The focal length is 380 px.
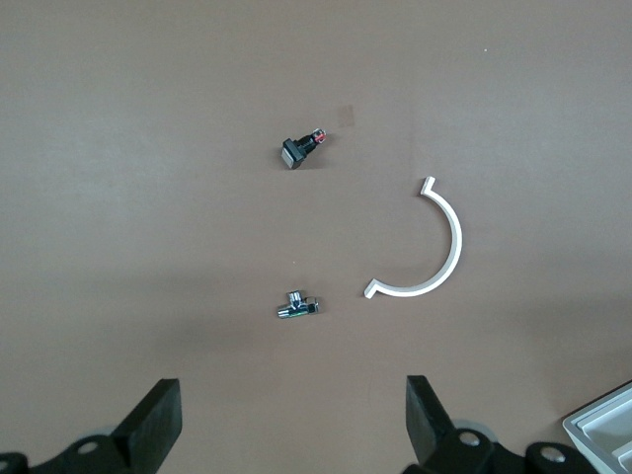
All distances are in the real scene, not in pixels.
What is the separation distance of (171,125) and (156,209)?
0.409ft

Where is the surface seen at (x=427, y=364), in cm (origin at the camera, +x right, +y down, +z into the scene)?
(16.4, 18.8, 57.9)

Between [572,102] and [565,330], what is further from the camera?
[565,330]

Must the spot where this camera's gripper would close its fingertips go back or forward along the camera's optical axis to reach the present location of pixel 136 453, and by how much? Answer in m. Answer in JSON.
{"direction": "back", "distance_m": 0.048}

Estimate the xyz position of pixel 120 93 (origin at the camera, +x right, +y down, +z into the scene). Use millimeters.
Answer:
(-287, -215, 551)

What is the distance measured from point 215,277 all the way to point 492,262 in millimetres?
410

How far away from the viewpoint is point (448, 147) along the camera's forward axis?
544 mm

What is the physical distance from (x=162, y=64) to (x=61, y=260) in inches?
13.01

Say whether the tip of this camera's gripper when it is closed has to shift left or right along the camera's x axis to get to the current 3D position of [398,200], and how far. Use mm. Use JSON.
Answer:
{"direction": "right", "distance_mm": 125}

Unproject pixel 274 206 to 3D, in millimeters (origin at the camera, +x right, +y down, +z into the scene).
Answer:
(-66, -50, 562)

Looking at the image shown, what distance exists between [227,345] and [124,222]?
24.1 centimetres

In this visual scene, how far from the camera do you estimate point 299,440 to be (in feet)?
1.966

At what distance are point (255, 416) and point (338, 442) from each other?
13.7 cm

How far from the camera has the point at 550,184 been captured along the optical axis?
0.544 meters

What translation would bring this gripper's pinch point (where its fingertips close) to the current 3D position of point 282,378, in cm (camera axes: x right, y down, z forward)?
(-4.5, 15.0, 42.5)

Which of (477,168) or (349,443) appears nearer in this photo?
(477,168)

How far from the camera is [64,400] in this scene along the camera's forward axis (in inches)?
23.71

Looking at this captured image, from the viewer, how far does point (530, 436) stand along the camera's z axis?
0.586 meters

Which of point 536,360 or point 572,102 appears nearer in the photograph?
point 572,102

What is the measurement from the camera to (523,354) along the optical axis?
0.572m

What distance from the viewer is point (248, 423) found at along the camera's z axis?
23.57 inches

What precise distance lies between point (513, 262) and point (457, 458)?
52.5 cm

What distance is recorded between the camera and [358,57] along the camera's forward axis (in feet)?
1.754

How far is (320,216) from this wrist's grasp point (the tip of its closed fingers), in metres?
0.408

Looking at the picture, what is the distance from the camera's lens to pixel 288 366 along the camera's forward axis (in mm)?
587
